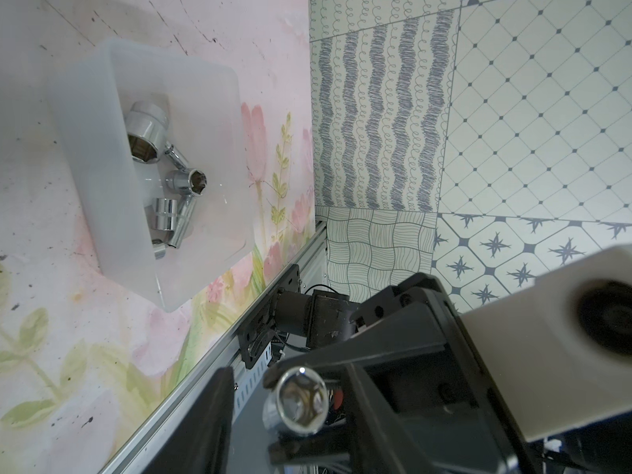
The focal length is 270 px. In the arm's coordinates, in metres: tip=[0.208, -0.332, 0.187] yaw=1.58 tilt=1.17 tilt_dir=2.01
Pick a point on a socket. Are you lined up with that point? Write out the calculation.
Socket: pixel (296, 400)
Going straight down, the gripper lands at: (288, 381)
Offset right in the image ≈ -0.003 m
Offset up in the image ≈ -0.004 m
Image right, in the arm's axes = (cos(yaw), sin(yaw)) = (cos(1.58), sin(1.58)) = (-0.009, 1.000)
Image up, in the arm's axes = (-sin(yaw), cos(yaw)) = (-1.000, -0.009)
Move = offset right × image right + offset up × image up = -0.003 × (-0.009, 1.000) + (-0.004) × (-1.000, -0.009) = (0.004, -0.003) m
New position = tip + move = (0.208, -0.332) + (0.004, -0.003) = (0.212, -0.335) m
Length of the move = √(0.004² + (-0.003)²) = 0.005 m
Lined up (within 0.02 m)? 0.005 < 0.02, so yes
